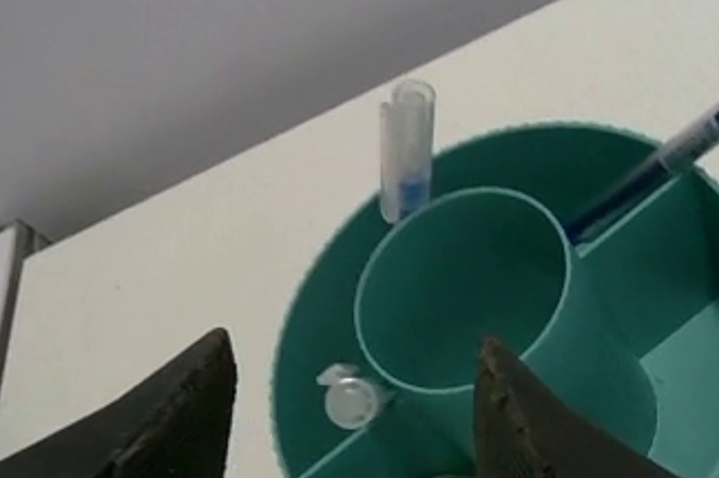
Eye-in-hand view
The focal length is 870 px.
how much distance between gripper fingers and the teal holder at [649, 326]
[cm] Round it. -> 16
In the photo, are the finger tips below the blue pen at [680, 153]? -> yes
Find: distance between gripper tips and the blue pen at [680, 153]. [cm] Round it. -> 12
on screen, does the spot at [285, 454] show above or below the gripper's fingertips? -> below
